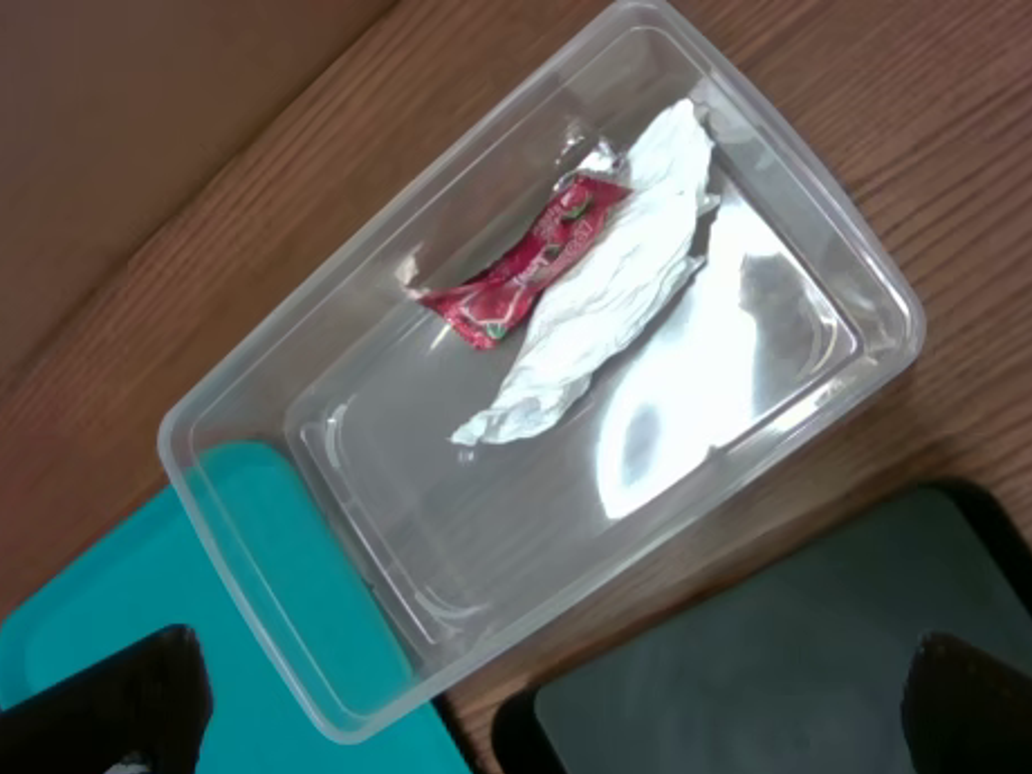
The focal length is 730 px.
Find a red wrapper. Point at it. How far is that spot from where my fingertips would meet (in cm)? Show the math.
Where the fingertips would meet: pixel (549, 668), depth ≈ 9.5 cm
Red wrapper: pixel (481, 306), depth ≈ 38.8 cm
Ahead = object depth - fingertip depth = 38.8 - 9.5 = 29.3 cm
Right of the fingertips ≈ -3.7 cm
Down from the fingertips ≈ -8.5 cm
Distance = sqrt(ahead^2 + right^2 + down^2) = sqrt(29.3^2 + (-3.7)^2 + (-8.5)^2) = 30.7 cm
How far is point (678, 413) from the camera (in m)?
0.387
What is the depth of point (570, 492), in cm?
40.5
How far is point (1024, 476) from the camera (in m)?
0.343
